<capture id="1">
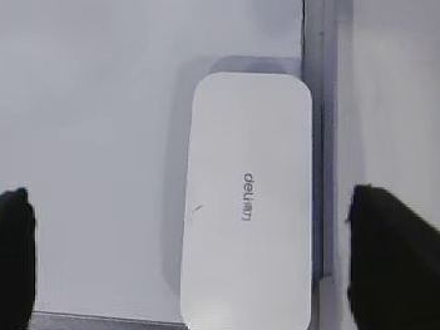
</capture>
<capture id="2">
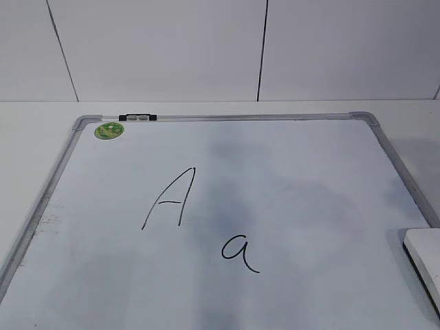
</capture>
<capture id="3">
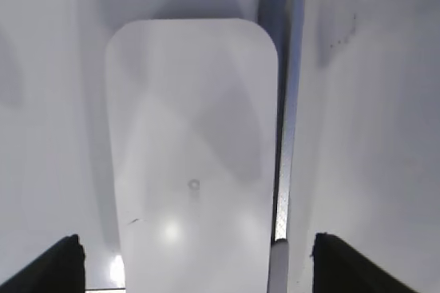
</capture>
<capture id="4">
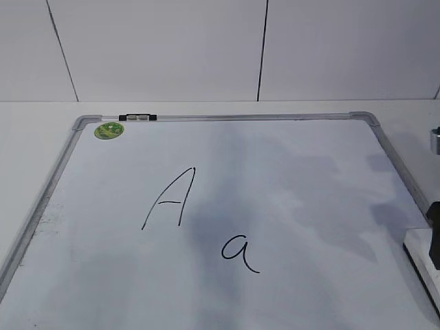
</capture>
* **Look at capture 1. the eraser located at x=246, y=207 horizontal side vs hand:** right
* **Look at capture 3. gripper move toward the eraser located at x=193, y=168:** left by 0 cm, up by 1 cm, forward by 4 cm
